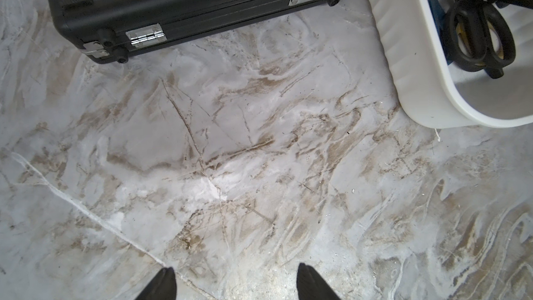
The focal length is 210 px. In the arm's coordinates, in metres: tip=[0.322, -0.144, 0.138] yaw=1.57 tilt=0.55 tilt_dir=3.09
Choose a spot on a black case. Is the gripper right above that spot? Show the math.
Black case: at (124, 11)
Spot straight below the gripper: (234, 219)
Offset right in the picture: about -0.091 m
Offset up in the picture: about 0.170 m
Picture right, in the arm's axes = (cos(yaw), sin(yaw)) = (cos(1.57), sin(1.57)) = (0.001, 1.000)
Picture up, in the arm's axes = (-sin(yaw), cos(yaw)) = (-1.000, 0.001)
Move = offset right * picture right + offset up * picture up = -0.091 * (0.001, 1.000) + 0.170 * (-1.000, 0.001) = (-0.170, -0.091) m
New position = tip + move = (0.322, -0.144) + (-0.170, -0.091) = (0.152, -0.235) m
Distance to move = sqrt((-0.170)^2 + (-0.091)^2) = 0.193 m
Lined up (within 0.02 m)? 0.193 >= 0.02, so no
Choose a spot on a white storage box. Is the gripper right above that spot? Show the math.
White storage box: at (448, 96)
Spot straight below the gripper: (234, 219)
Offset right in the picture: about 0.168 m
Offset up in the picture: about 0.099 m
Picture right, in the arm's axes = (cos(yaw), sin(yaw)) = (cos(1.57), sin(1.57)) = (0.001, 1.000)
Picture up, in the arm's axes = (-sin(yaw), cos(yaw)) = (-1.000, 0.001)
Move = offset right * picture right + offset up * picture up = 0.168 * (0.001, 1.000) + 0.099 * (-1.000, 0.001) = (-0.099, 0.168) m
New position = tip + move = (0.322, -0.144) + (-0.099, 0.168) = (0.223, 0.024) m
Distance to move = sqrt((-0.099)^2 + 0.168^2) = 0.195 m
Lined up (within 0.02 m)? 0.195 >= 0.02, so no
